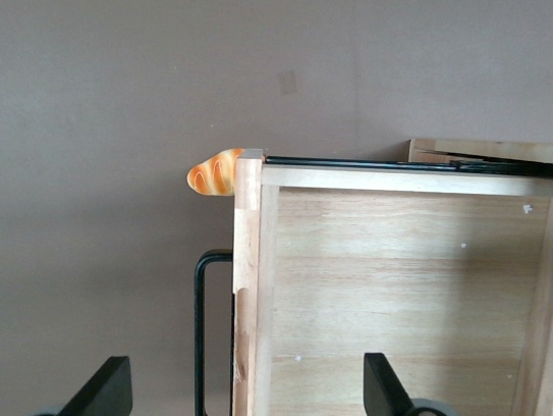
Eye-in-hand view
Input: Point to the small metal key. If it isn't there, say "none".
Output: none
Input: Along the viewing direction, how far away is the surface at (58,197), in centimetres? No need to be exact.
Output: Around 56 cm.
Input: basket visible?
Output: No.
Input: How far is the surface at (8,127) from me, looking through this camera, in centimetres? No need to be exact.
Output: Around 54 cm.
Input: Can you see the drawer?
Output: Yes.
